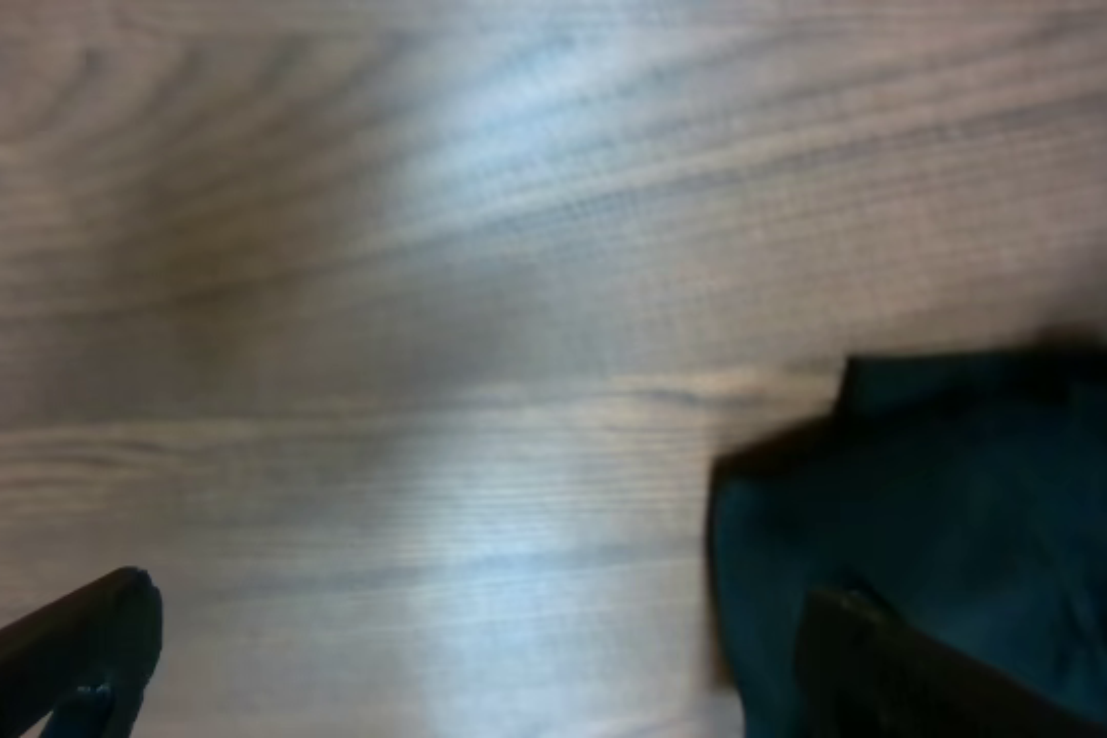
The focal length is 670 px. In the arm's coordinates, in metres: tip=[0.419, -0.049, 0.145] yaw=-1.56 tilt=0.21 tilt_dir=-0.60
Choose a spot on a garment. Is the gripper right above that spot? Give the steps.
Garment: pixel (946, 503)
Going straight down, the gripper lands at: (429, 344)
Gap right in the picture ≈ 0.189 m
Gap up in the picture ≈ -0.057 m
Picture right, in the arm's axes = (cos(yaw), sin(yaw)) = (cos(-1.56), sin(-1.56)) = (0.011, -1.000)
Picture up, in the arm's axes = (-sin(yaw), cos(yaw)) = (1.000, 0.011)
Move = gap right × picture right + gap up × picture up = 0.189 × (0.011, -1.000) + (-0.057) × (1.000, 0.011) = (-0.055, -0.190) m
Goal = tip + move = (0.419, -0.049) + (-0.055, -0.190) = (0.364, -0.239) m
Length of the move = √((-0.055)² + (-0.190)²) = 0.198 m
Lined up (within 0.02 m)? 0.198 ≥ 0.02, so no
